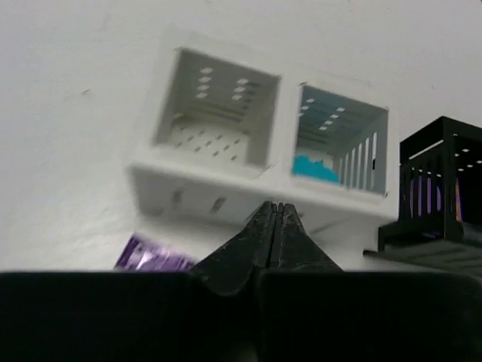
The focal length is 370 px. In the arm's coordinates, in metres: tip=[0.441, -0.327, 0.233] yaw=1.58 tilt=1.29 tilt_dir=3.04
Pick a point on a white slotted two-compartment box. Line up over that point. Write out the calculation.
White slotted two-compartment box: at (245, 127)
Where the gripper would land: (205, 271)
Offset right in the picture ≈ 0.021 m
Offset up in the picture ≈ 0.131 m
Picture right, in the arm's axes = (cos(yaw), sin(yaw)) = (cos(1.58), sin(1.58)) = (-0.009, 1.000)
Picture up, in the arm's axes = (-sin(yaw), cos(yaw)) = (-1.000, -0.009)
Move = offset right × picture right + offset up × picture up = 0.021 × (-0.009, 1.000) + 0.131 × (-1.000, -0.009) = (-0.131, 0.020) m
Target = tip + move = (0.441, -0.327) + (-0.131, 0.020) = (0.310, -0.307) m
Distance to move = √((-0.131)² + 0.020²) = 0.133 m
Already lined up (within 0.02 m)? 0.133 ≥ 0.02, so no
